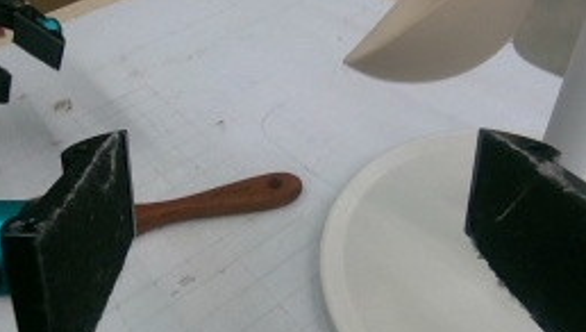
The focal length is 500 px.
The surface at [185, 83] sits 0.439 meters from the camera.
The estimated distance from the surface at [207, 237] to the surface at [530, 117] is 0.242 meters.
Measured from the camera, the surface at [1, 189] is 0.354 meters away.
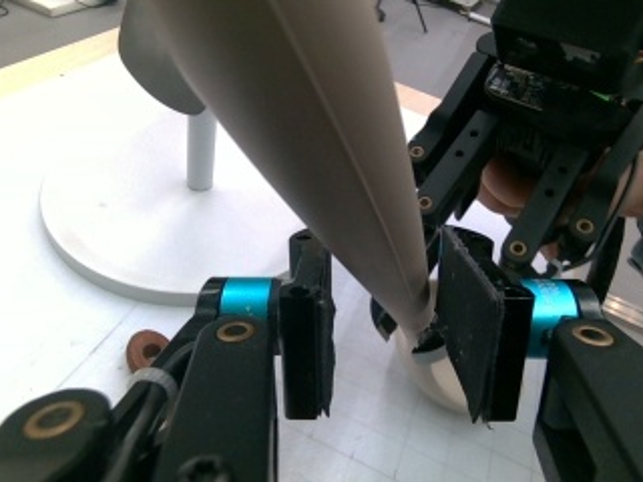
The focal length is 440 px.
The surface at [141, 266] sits 0.275 meters from the camera.
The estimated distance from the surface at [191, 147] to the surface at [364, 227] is 0.266 meters.
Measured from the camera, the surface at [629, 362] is 0.059 meters away.
